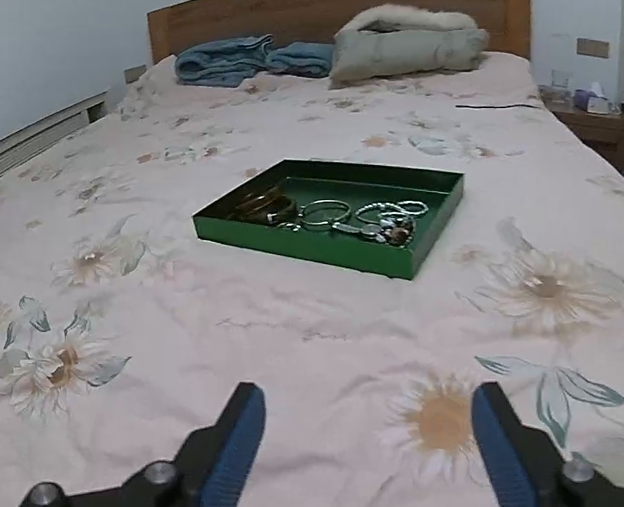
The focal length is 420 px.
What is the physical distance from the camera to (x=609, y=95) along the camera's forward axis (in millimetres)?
1527

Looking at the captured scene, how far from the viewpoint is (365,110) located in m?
1.067

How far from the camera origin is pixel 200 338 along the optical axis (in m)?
0.372

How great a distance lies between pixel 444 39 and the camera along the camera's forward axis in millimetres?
1240

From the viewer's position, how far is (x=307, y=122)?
1030mm

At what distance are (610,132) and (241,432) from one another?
5.687 feet

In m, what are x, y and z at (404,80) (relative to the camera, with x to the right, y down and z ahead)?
(0.295, -0.583, 1.311)

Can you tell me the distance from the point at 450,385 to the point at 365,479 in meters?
0.095

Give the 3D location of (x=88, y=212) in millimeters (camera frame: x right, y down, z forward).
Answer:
(-421, -81, 713)

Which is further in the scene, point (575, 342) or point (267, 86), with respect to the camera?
point (267, 86)

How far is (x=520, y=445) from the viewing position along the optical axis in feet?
0.242

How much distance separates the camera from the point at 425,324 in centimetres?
34.4

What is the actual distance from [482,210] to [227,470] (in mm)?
489

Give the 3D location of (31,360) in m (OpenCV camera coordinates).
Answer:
(-0.302, 0.106, 0.366)

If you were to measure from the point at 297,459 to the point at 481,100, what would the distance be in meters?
1.157

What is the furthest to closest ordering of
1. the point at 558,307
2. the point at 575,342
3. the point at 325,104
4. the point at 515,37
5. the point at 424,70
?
the point at 515,37
the point at 424,70
the point at 325,104
the point at 558,307
the point at 575,342

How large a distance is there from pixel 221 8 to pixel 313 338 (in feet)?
6.437

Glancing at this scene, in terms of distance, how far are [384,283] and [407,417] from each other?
0.160 meters

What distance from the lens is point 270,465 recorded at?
252 millimetres

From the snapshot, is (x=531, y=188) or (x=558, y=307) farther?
(x=531, y=188)

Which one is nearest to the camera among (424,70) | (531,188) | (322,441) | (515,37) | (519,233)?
(322,441)

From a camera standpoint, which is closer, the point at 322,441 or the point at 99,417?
the point at 322,441

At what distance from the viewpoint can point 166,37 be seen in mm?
1921
